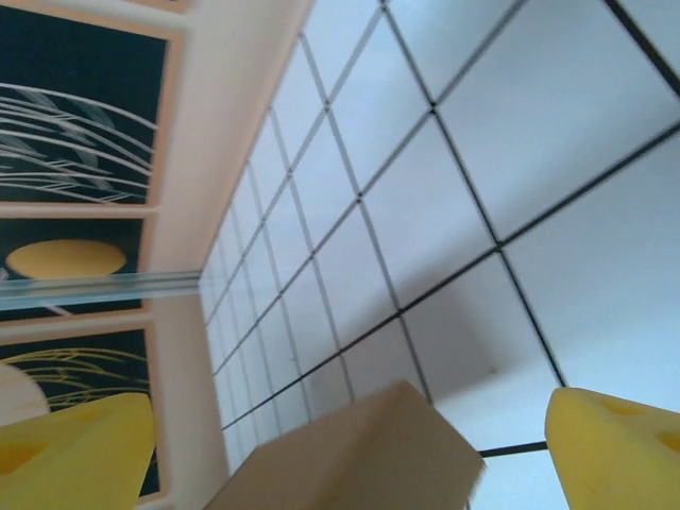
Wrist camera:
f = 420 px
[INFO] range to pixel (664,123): 16cm
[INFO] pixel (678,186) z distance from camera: 16cm
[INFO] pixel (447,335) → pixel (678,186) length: 14cm
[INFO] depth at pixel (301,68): 42cm
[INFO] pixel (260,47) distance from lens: 46cm
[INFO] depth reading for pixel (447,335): 26cm
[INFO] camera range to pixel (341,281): 37cm
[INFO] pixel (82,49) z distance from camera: 41cm
